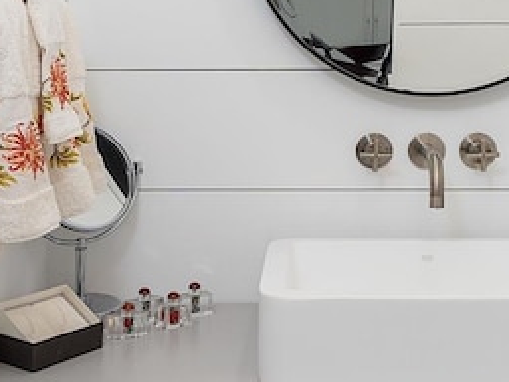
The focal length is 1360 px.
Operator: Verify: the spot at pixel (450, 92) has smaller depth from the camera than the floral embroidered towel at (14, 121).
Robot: nope
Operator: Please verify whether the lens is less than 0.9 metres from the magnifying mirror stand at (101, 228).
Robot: nope
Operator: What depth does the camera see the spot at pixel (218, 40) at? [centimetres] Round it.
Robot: 245 centimetres.
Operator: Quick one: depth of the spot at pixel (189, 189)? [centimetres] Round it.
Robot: 244 centimetres.
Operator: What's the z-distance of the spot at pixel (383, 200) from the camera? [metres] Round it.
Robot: 2.45 metres, roughly.
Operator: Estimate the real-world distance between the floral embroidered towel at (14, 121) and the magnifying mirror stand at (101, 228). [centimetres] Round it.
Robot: About 47 centimetres apart.
